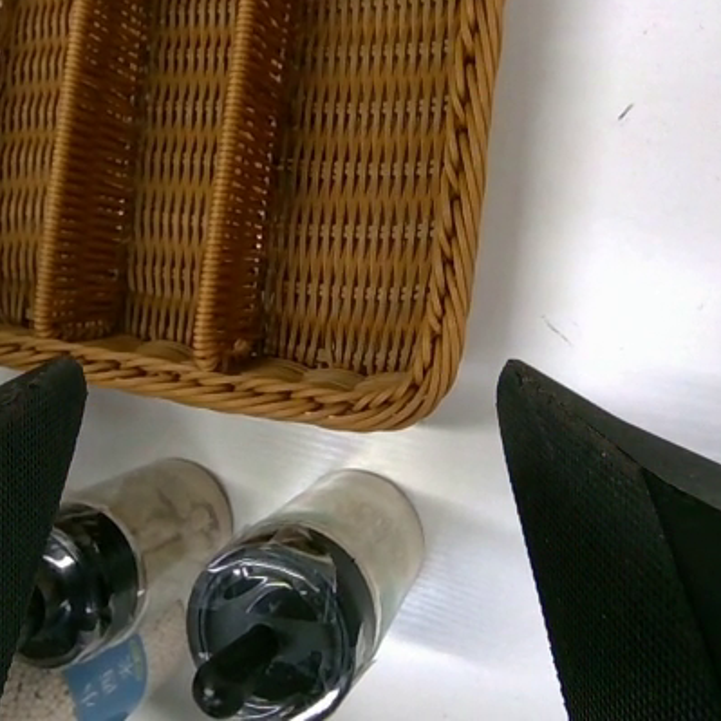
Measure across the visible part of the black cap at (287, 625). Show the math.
True span ≈ 6.3 cm
Edge pixels: (188, 625), (374, 625)
Span in the image = 374 - 188 = 186 px
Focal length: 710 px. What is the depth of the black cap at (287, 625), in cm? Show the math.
Distance from the camera = focal length * true span / span in the image = 710 * 6.3 / 186 = 24.0 cm
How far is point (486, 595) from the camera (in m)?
0.314
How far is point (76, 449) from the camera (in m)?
0.388
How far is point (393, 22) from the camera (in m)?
0.329
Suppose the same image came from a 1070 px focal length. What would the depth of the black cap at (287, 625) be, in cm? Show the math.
Distance from the camera = focal length * true span / span in the image = 1070 * 6.3 / 186 = 36.2 cm
